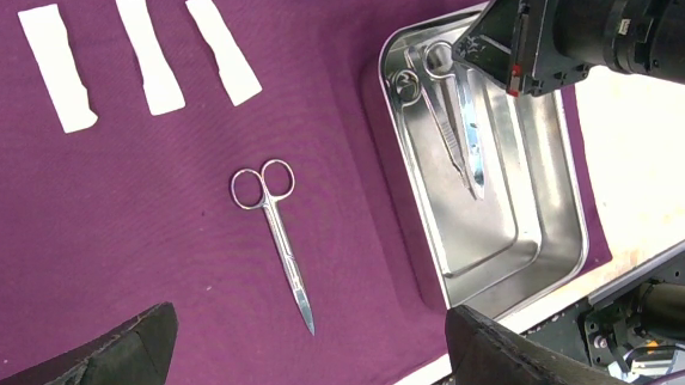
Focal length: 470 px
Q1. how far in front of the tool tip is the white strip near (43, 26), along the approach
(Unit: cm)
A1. Close to 20.1 cm.

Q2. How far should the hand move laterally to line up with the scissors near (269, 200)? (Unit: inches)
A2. Probably 1.2 in to the left.

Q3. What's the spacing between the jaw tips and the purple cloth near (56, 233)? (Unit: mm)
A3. My estimate: 220 mm.

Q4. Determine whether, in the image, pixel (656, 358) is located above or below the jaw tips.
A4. In the image, pixel (656, 358) is below the jaw tips.

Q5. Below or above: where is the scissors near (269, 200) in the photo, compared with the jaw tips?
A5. In the photo, the scissors near (269, 200) is above the jaw tips.

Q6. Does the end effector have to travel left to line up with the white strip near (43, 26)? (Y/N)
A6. Y.

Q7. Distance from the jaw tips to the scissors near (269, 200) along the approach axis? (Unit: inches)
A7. 6.8 in more.

